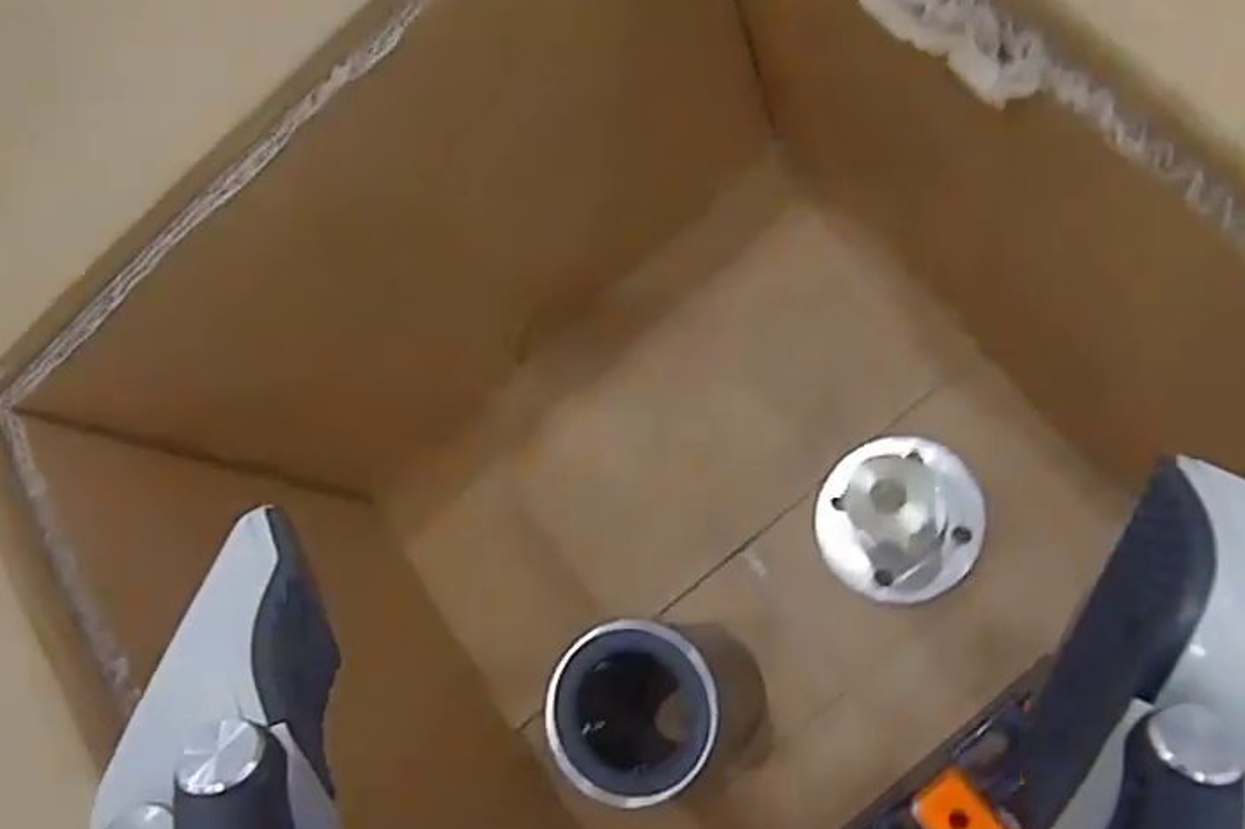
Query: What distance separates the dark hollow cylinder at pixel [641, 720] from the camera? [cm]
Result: About 26 centimeters
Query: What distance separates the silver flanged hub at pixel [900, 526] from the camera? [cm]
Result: About 29 centimeters
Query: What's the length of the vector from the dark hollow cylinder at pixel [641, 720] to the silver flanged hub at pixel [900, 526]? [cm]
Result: About 10 centimeters
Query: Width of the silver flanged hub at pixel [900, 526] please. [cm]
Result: About 6 centimeters
